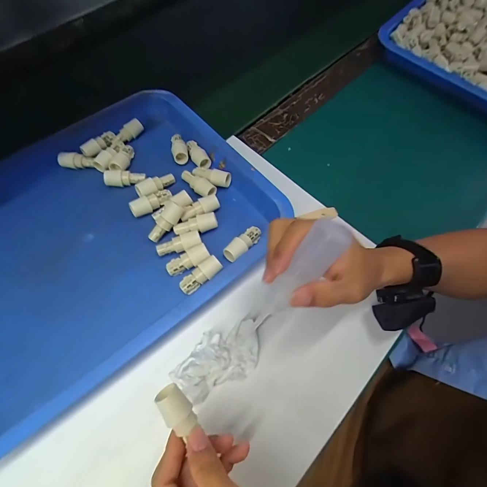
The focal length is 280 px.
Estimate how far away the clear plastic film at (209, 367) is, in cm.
30.4
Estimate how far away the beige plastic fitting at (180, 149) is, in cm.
41.6
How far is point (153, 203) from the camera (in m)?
0.359
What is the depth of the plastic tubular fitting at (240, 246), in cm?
34.7
